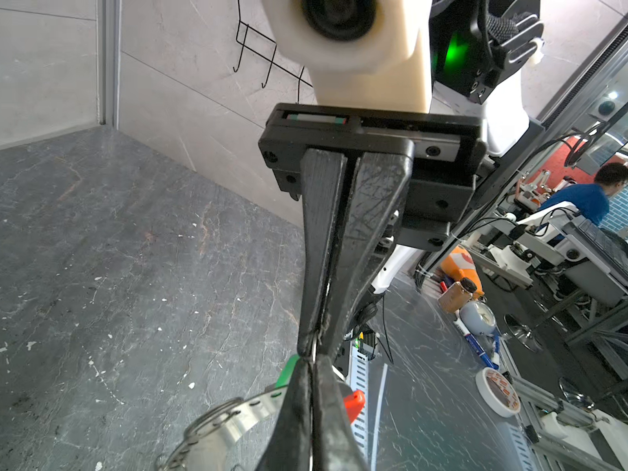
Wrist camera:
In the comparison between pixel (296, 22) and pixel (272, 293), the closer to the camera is pixel (296, 22).
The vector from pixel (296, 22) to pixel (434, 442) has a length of 61.3 cm.
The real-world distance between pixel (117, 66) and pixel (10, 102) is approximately 25.0 cm.
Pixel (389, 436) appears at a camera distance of 45.8 cm.
